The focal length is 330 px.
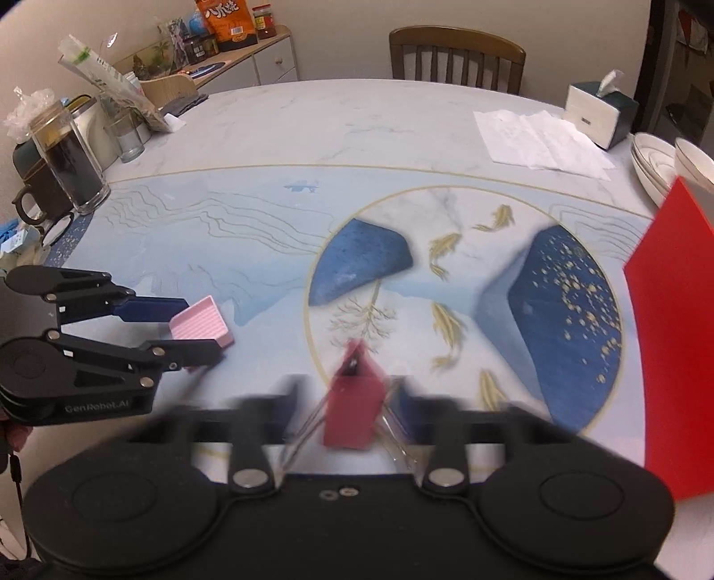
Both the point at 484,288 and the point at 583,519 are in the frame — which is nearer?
the point at 583,519

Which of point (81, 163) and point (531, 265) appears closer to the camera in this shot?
point (531, 265)

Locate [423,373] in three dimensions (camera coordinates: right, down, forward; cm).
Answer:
(4.5, 4.1, 19.5)

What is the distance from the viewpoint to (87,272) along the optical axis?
17.8 centimetres

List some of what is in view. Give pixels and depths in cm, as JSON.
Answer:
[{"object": "pink binder clip", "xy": [355, 402], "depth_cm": 13.2}]

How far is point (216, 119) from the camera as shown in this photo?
1.520 ft

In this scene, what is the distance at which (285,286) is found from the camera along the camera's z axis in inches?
9.58

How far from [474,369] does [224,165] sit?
0.353 meters

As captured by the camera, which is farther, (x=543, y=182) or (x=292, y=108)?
(x=292, y=108)

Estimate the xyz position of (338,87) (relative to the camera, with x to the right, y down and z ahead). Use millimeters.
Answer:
(-19, -370, 478)

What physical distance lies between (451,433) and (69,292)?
21.8cm

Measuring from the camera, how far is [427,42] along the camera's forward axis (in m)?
0.810

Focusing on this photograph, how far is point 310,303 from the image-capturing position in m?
0.233

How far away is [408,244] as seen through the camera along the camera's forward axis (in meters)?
0.255

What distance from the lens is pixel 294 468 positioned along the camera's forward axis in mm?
161

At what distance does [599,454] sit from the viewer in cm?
5.3

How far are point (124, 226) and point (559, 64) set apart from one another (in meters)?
1.295

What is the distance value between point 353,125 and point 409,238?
219 millimetres
